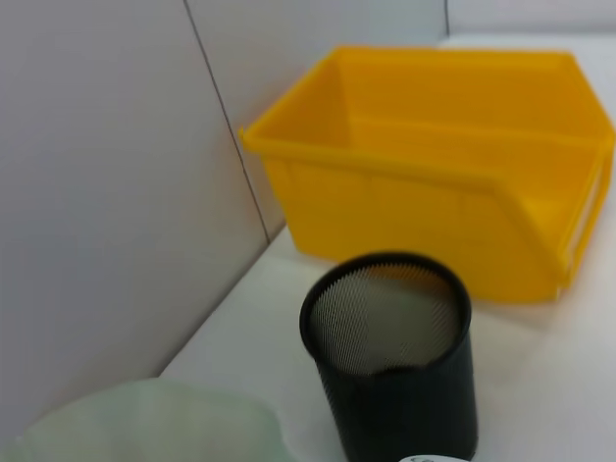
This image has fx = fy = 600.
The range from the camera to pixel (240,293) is 47.6 centimetres.
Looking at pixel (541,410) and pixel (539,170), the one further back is pixel (539,170).
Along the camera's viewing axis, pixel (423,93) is 46.8 centimetres out.
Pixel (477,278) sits 39.8 centimetres from the camera.
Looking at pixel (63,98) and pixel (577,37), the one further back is pixel (577,37).
